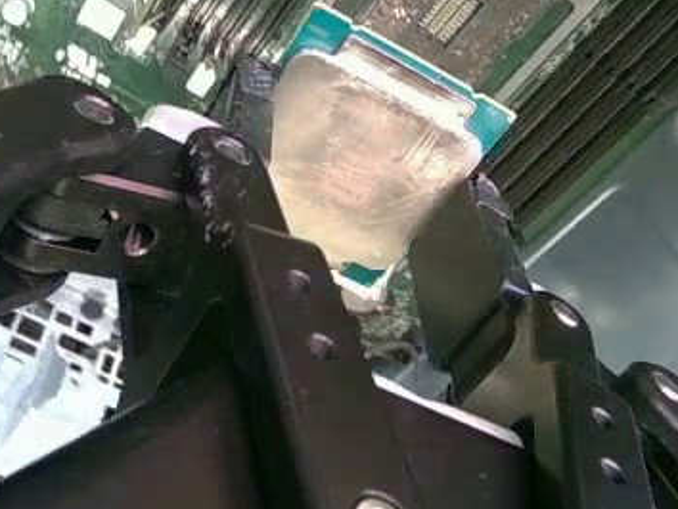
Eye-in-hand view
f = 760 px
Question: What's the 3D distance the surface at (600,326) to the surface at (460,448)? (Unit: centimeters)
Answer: 19.0

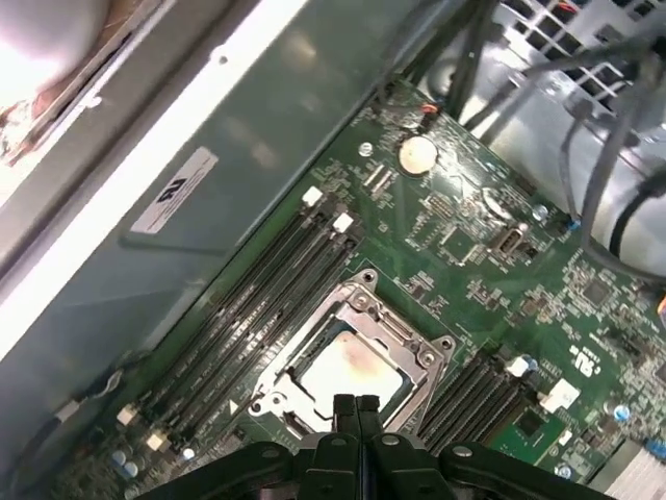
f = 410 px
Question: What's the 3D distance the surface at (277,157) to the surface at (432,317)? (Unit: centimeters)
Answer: 11.9

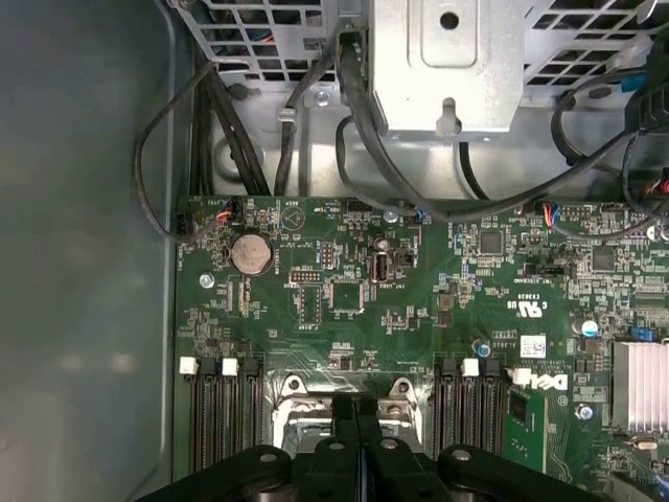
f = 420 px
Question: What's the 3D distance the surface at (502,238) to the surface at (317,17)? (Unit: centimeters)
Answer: 13.6

